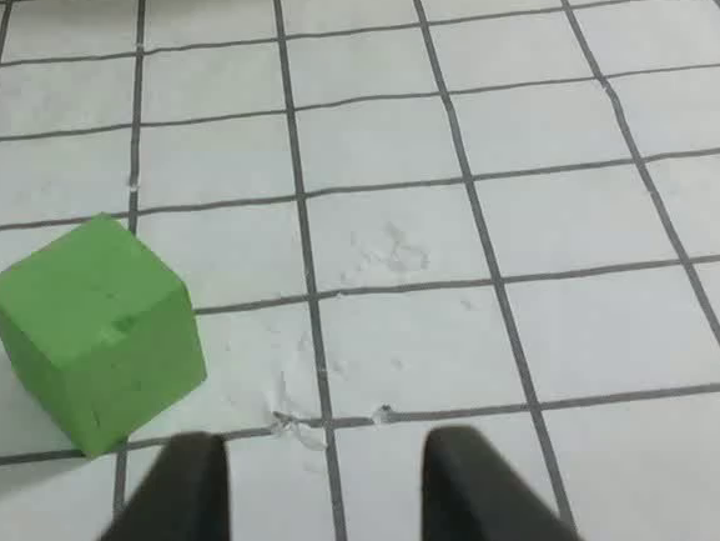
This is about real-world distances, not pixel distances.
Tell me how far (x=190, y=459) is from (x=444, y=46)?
28.4 cm

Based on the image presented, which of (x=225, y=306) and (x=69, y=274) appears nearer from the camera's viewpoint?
(x=69, y=274)

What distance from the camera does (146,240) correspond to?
1.026 ft

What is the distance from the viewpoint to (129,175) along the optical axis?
0.33 m

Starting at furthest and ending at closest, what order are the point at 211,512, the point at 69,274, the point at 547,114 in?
the point at 547,114 > the point at 69,274 > the point at 211,512

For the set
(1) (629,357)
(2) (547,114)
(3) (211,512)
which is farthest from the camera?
(2) (547,114)

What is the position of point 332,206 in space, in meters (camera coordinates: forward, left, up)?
(0.320, 0.008, 0.018)

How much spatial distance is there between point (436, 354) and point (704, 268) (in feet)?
0.25

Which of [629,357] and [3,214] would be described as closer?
[629,357]

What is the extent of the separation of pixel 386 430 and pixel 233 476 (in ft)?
0.12

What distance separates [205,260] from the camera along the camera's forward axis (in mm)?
306

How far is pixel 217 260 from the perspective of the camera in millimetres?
306

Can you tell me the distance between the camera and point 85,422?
0.25m

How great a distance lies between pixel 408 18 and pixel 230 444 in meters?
0.18

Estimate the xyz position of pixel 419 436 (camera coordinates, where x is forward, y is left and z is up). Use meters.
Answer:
(0.265, -0.014, -0.038)

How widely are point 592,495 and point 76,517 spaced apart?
0.11 meters

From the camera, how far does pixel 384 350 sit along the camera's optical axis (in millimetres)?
283

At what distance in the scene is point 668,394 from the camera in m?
0.27

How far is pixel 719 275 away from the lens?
0.30 metres

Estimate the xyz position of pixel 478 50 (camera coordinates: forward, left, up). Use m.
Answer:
(0.370, -0.039, 0.072)

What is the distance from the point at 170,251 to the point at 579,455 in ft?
0.40

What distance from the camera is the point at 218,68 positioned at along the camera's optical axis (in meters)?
0.37

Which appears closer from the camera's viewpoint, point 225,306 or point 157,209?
point 225,306
